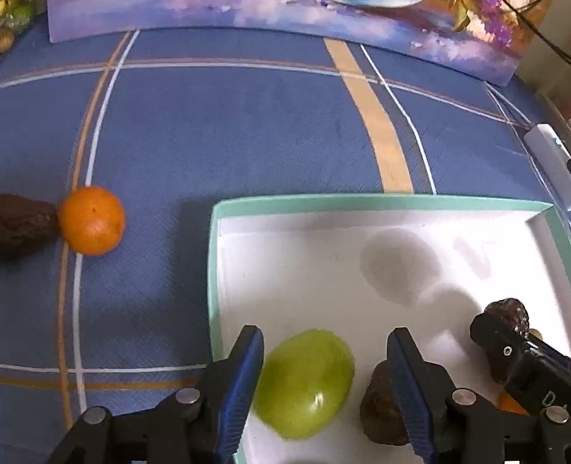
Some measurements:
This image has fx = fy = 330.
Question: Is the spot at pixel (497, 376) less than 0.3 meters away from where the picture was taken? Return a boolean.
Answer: true

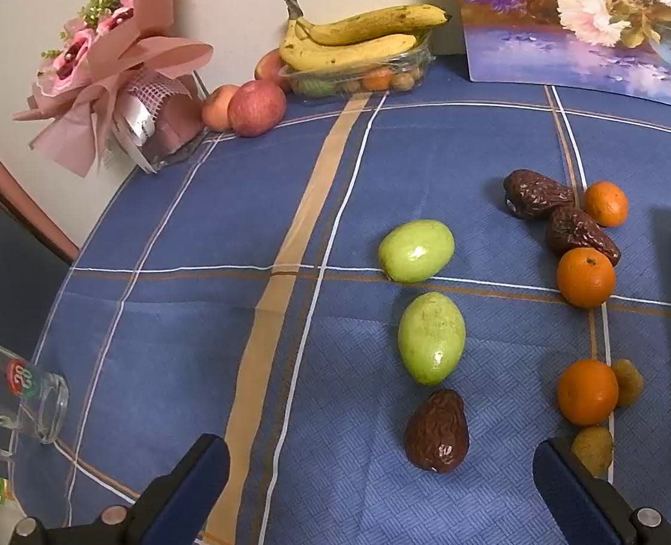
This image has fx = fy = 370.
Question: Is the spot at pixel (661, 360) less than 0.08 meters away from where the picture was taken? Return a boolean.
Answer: false

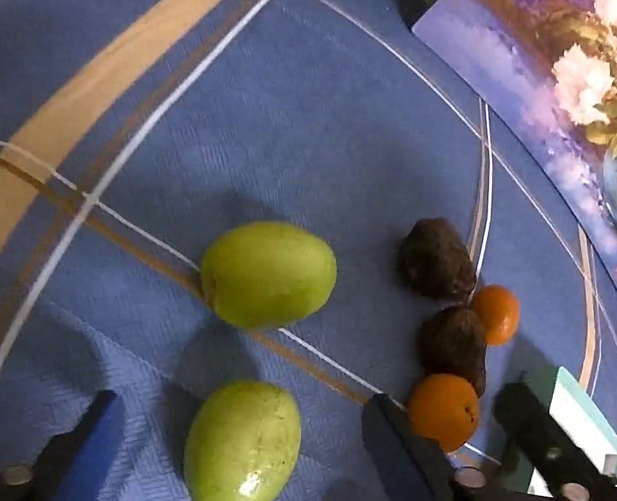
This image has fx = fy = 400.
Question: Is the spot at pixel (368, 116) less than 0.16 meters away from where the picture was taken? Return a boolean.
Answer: false

